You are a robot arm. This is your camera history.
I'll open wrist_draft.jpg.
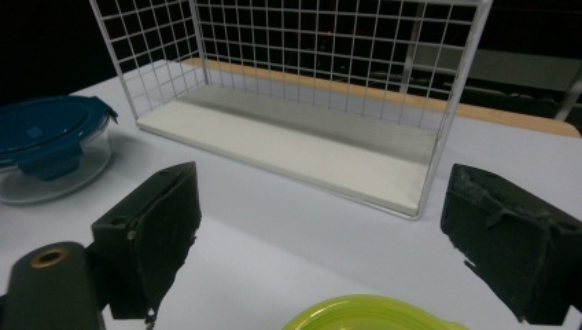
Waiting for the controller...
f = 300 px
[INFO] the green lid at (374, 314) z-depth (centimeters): 18.0
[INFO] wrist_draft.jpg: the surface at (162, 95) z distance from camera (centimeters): 52.8
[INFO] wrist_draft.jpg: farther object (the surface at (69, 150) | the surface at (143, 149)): surface at (143, 149)
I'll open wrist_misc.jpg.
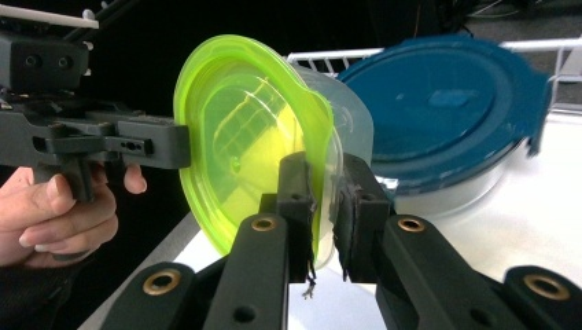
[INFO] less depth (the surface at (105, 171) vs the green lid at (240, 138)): green lid at (240, 138)
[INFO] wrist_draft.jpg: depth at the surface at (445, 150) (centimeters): 37.7
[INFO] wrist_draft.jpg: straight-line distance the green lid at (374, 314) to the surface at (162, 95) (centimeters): 49.4
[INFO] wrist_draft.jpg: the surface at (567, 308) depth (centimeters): 6.3
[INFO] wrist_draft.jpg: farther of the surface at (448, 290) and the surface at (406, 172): surface at (406, 172)
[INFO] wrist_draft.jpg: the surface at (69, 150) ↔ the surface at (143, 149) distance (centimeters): 10.9
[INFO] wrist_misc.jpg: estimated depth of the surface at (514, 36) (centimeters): 165.2
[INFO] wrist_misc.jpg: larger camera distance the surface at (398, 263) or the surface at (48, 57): surface at (48, 57)
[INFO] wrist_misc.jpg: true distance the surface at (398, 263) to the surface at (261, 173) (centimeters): 9.6
